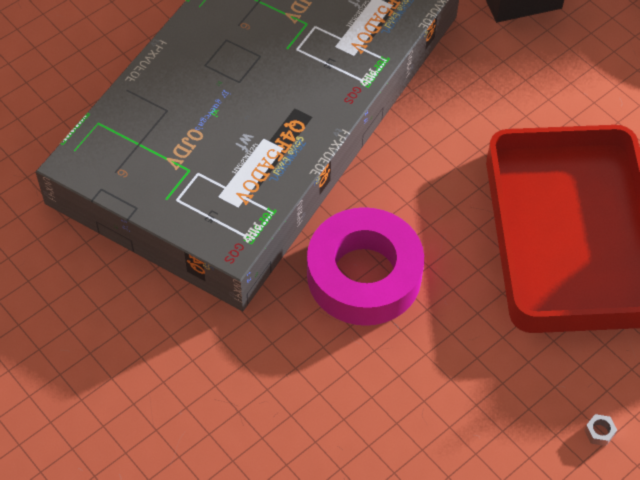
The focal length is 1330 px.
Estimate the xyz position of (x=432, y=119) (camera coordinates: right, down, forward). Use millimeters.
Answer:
(64, -68, 753)

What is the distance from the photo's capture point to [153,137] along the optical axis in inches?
27.71

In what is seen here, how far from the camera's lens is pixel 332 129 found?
708 mm

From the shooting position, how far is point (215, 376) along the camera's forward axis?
0.666m

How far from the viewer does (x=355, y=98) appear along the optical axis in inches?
28.32

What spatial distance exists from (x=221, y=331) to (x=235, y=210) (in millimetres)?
62

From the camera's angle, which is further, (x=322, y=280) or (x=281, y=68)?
(x=281, y=68)

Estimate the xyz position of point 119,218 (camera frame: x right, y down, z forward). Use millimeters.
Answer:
(-102, -11, 679)

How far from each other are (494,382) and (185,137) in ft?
0.675

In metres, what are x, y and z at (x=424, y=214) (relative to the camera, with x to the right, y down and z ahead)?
(0.056, -0.014, 0.719)

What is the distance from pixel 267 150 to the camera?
700mm

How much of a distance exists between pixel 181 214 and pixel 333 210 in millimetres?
88

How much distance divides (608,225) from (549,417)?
118 millimetres

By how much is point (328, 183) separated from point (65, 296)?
151mm

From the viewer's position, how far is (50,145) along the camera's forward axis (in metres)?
0.740

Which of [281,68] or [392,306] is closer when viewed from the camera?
[392,306]

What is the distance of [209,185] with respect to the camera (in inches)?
27.09

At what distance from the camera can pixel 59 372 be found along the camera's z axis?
2.184 ft

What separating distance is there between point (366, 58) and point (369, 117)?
0.034 meters

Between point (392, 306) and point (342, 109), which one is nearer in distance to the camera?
point (392, 306)

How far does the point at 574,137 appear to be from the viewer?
2.407 feet
